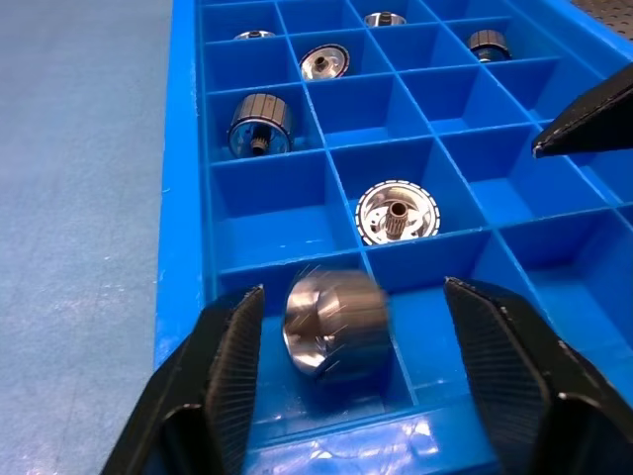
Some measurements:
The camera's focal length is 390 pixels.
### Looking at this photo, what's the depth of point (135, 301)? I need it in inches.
6.6 in.

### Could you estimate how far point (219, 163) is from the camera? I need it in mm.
166 mm.

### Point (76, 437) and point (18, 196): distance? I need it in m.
0.136 m.

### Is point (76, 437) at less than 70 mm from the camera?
No.

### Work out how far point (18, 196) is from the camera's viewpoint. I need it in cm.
20.0 cm.

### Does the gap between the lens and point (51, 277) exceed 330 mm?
No.

